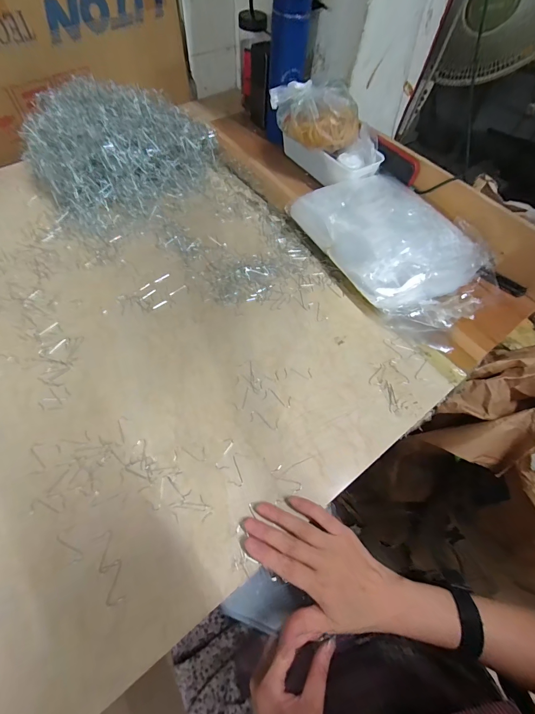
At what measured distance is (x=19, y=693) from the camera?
0.264 meters

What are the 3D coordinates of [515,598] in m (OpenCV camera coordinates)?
(0.401, 0.391, 0.521)

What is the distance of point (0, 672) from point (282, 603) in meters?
0.250

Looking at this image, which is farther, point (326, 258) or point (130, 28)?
point (130, 28)

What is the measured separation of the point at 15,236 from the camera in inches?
19.94

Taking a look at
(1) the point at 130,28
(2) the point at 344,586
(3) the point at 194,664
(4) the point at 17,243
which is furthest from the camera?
(1) the point at 130,28

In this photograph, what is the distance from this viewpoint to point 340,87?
0.529m

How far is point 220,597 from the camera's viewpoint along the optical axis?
301 millimetres

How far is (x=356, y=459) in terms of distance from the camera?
37.2cm

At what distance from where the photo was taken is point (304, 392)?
0.411 m

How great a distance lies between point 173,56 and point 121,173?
0.341 meters

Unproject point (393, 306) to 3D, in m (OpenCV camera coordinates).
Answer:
(0.177, -0.070, 0.452)

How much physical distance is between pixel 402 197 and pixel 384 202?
0.041m

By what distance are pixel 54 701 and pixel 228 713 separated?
23.2 cm

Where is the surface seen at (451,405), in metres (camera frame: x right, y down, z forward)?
(0.275, 0.073, 0.482)

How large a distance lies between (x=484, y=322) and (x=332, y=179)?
1.152 feet

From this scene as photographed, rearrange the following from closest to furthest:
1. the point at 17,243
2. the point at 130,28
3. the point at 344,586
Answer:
the point at 344,586, the point at 17,243, the point at 130,28

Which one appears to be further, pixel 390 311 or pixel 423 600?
pixel 390 311

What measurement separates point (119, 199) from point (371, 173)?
1.404 feet

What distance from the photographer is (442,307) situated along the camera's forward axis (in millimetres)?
474

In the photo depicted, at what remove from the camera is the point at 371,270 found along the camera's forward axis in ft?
1.515

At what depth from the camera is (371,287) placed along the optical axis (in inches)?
18.06

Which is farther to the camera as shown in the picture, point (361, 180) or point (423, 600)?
point (361, 180)
